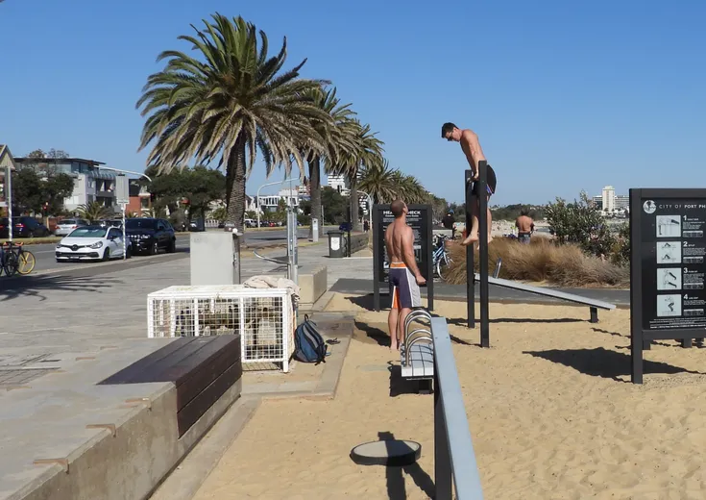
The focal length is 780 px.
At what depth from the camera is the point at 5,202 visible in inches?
2931

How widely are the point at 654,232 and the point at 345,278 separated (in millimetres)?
12704

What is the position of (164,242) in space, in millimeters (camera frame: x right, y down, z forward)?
(-8336, -319, 34625)

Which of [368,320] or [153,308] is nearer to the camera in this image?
[153,308]

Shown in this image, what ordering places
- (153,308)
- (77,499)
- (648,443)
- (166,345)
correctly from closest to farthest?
(77,499) < (648,443) < (166,345) < (153,308)

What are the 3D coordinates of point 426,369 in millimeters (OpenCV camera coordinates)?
(664, 1074, 7023)

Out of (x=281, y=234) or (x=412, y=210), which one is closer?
(x=412, y=210)

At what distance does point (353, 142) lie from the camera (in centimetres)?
4847

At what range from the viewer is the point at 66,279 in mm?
20047

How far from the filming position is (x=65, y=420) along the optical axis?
3.88 m

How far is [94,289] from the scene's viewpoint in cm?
1716

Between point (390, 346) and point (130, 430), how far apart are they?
6117 millimetres

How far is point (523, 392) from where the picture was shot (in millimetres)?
7168

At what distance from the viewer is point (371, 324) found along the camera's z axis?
11781mm

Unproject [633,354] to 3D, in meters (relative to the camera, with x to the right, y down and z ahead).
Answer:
(2.55, 0.95, 7.11)

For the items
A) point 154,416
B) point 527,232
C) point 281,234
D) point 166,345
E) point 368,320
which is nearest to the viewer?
point 154,416

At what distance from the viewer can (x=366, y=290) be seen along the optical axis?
1573 cm

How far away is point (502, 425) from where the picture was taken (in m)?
6.01

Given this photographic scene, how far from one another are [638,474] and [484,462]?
952 mm

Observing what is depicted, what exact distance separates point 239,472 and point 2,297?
12.4 meters

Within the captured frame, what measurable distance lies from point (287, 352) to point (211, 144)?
22661 mm

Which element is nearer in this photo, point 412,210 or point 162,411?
point 162,411

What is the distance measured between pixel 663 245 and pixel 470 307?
13.2 ft
